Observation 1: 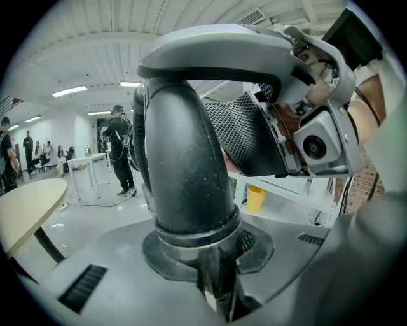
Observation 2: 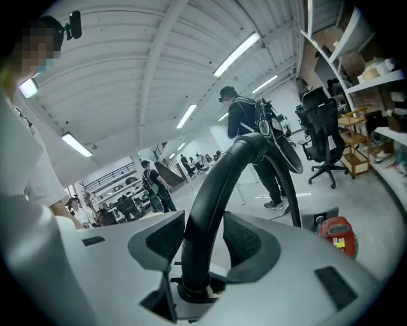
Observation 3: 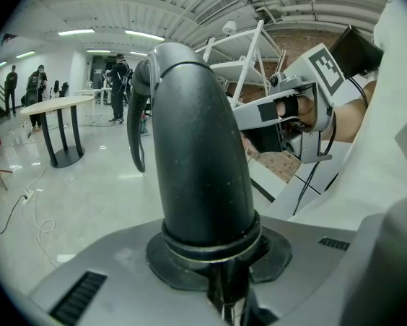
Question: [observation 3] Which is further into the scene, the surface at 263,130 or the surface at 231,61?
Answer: The surface at 231,61.

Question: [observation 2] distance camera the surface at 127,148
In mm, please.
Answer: 3298 millimetres.

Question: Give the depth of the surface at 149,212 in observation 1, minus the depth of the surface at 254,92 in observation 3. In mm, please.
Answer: -226 millimetres.

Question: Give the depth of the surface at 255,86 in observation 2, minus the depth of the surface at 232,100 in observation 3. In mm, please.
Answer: 2035 millimetres.

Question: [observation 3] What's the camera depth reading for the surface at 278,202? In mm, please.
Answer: 729 millimetres.

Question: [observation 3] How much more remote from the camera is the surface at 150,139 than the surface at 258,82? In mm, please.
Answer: 771 millimetres.

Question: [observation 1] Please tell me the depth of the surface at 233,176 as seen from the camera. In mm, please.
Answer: 1160 millimetres.

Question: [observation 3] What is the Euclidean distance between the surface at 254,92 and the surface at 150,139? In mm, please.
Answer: 2016 millimetres.

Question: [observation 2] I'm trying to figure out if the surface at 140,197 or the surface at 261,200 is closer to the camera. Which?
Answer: The surface at 261,200.

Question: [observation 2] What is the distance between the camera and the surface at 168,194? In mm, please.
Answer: 2127 millimetres.

